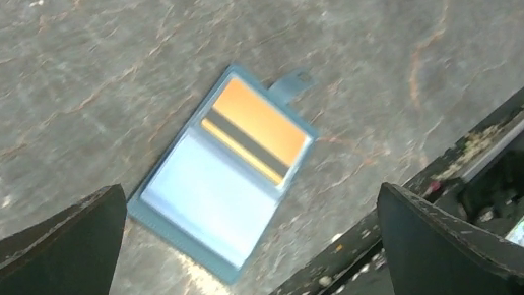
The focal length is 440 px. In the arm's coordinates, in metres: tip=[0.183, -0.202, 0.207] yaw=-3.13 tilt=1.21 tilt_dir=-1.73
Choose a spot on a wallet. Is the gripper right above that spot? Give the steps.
Wallet: pixel (200, 189)
Going straight down, the gripper lands at: (142, 238)
Gap right in the picture ≈ 0.039 m
Gap up in the picture ≈ 0.038 m
Picture right, in the arm's axes = (cos(yaw), sin(yaw)) = (cos(-3.13), sin(-3.13)) = (-1.000, -0.012)
Picture up, in the arm's axes = (-sin(yaw), cos(yaw)) = (0.012, -1.000)
Move = gap right × picture right + gap up × picture up = 0.039 × (-1.000, -0.012) + 0.038 × (0.012, -1.000) = (-0.039, -0.038) m
Target = tip + move = (0.183, -0.202) + (-0.039, -0.038) = (0.144, -0.240) m
Length of the move = √((-0.039)² + (-0.038)²) = 0.054 m
Lined up (within 0.02 m)? 0.054 ≥ 0.02, so no
